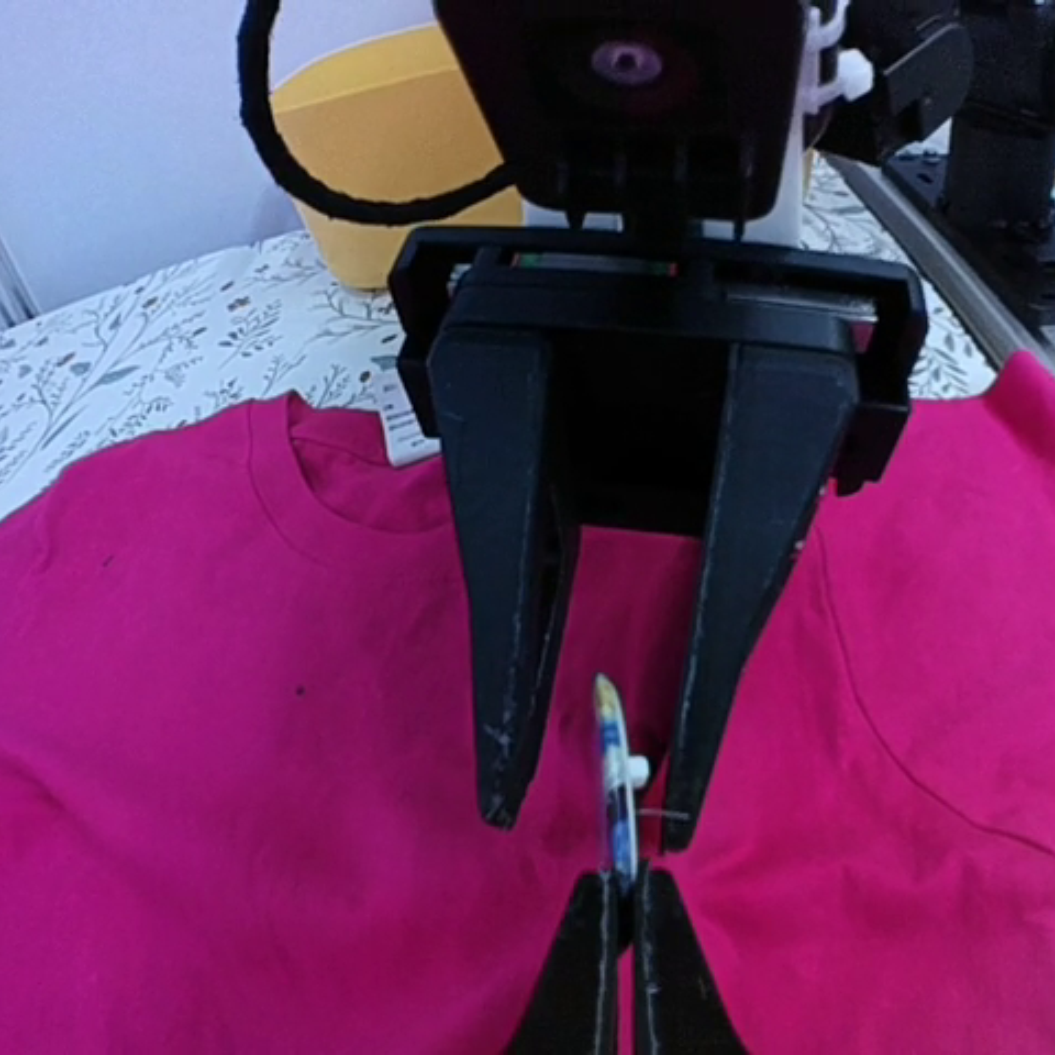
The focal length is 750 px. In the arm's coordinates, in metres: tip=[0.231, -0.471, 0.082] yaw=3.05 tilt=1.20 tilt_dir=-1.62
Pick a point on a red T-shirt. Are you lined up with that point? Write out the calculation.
Red T-shirt: pixel (209, 836)
Where the gripper would land if lowered vertically: (661, 974)
Error right in the picture ≈ -0.129 m
Error up in the picture ≈ 0.030 m
Picture right, in the arm's axes = (cos(yaw), sin(yaw)) = (cos(3.05), sin(3.05)) = (-0.996, 0.091)
Picture up, in the arm's axes = (-sin(yaw), cos(yaw)) = (-0.091, -0.996)
Move = error right · picture right + error up · picture up = -0.129 · (-0.996, 0.091) + 0.030 · (-0.091, -0.996) = (0.126, -0.042) m
New position = tip + move = (0.231, -0.471) + (0.126, -0.042) = (0.357, -0.513) m
Distance to move = √(0.126² + (-0.042)²) = 0.133 m
Lined up (within 0.02 m)? 0.133 ≥ 0.02, so no
